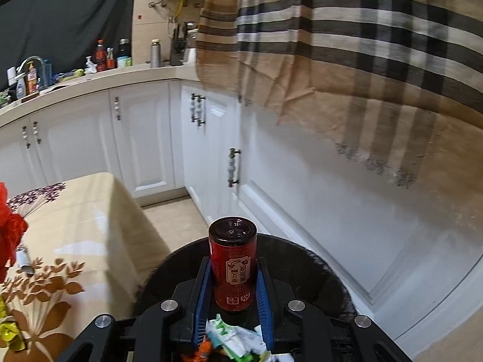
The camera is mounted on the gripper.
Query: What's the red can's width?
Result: Approximately 2.2 cm
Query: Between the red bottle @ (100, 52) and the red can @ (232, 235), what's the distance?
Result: Approximately 168.0 cm
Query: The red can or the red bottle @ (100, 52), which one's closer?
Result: The red can
